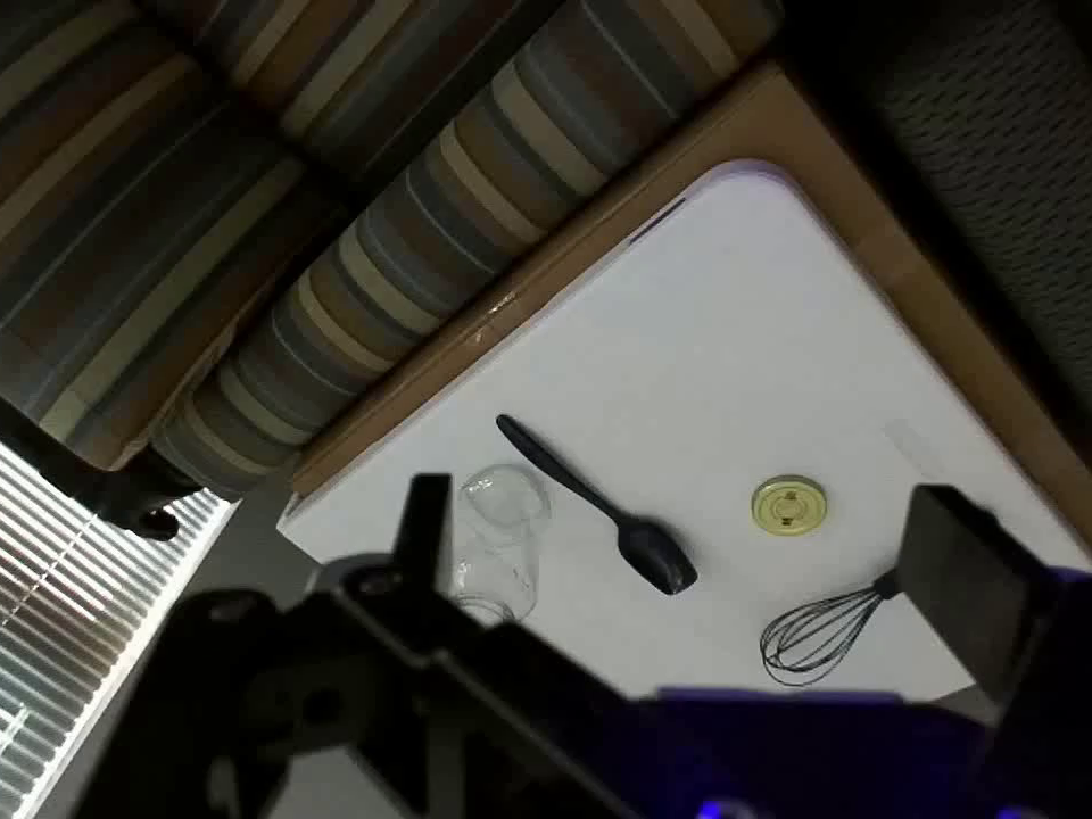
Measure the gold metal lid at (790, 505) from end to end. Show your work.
Physical size ≈ 6.7 cm
Edge pixels: (752, 505), (827, 505)
Apparent size = 827 - 752 = 75 px
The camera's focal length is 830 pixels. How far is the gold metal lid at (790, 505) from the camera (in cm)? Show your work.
Distance = focal length × physical size / apparent size = 830 × 6.7 / 75 = 74.1 cm
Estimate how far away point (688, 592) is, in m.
0.863
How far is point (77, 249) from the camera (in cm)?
73.8
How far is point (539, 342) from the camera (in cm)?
72.0
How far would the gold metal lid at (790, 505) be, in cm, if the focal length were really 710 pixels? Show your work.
Distance = focal length × physical size / apparent size = 710 × 6.7 / 75 = 63.4 cm
